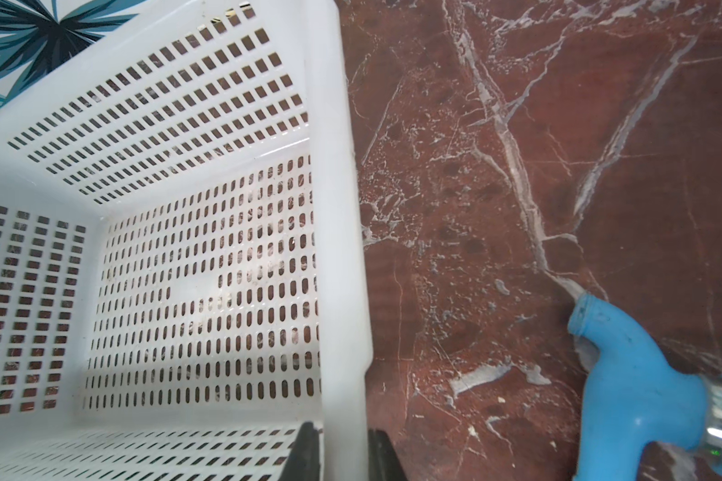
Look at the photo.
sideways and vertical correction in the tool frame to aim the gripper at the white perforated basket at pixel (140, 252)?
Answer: left by 7.8 inches, down by 1.1 inches
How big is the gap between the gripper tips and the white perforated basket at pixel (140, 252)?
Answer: 11.2 inches
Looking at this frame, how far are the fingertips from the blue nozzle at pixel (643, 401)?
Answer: 4.9 inches
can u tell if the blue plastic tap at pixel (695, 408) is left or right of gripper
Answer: right
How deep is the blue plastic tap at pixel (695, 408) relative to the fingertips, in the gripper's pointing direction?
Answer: 0.9 inches
